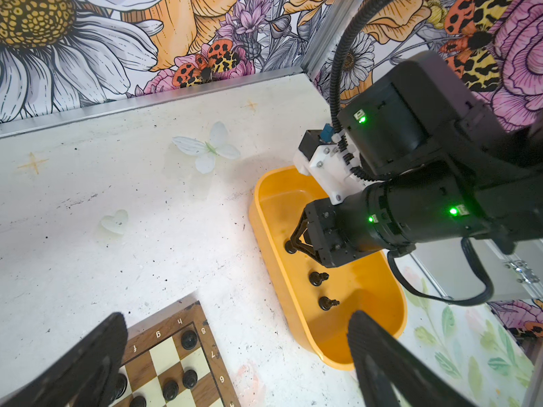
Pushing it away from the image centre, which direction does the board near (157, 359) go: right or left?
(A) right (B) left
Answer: B
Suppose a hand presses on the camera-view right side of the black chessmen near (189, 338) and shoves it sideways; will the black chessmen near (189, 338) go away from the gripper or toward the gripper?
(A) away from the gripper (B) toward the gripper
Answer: A
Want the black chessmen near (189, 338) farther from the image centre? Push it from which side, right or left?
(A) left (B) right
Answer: B
